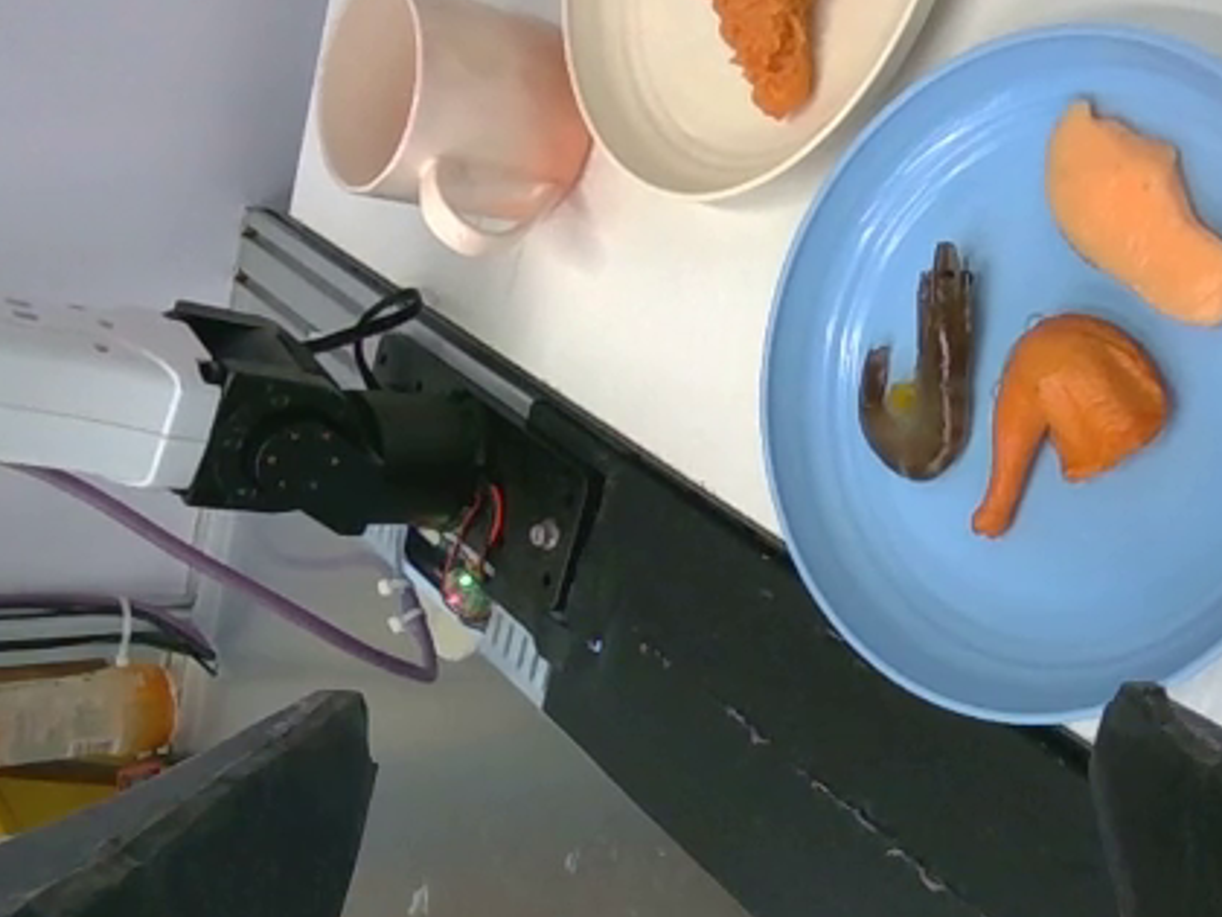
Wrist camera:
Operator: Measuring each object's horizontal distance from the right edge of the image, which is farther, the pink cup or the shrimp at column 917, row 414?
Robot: The pink cup.
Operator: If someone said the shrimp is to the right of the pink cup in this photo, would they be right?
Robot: Yes.
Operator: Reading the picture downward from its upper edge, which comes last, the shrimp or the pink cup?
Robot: The shrimp.
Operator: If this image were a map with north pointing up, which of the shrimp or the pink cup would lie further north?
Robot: The pink cup.
